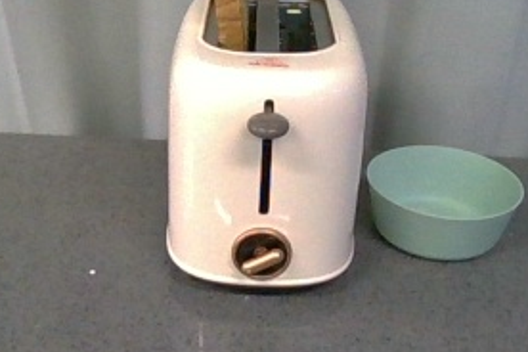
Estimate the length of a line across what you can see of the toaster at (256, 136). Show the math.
Real span ≈ 12.3 cm
Endpoints: (168, 136), (361, 138)
Apparent span = √((361 − 168)² + (138 − 136)²) = 193 px
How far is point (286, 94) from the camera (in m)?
0.46
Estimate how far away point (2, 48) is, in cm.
71.1
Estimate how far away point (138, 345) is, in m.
0.49
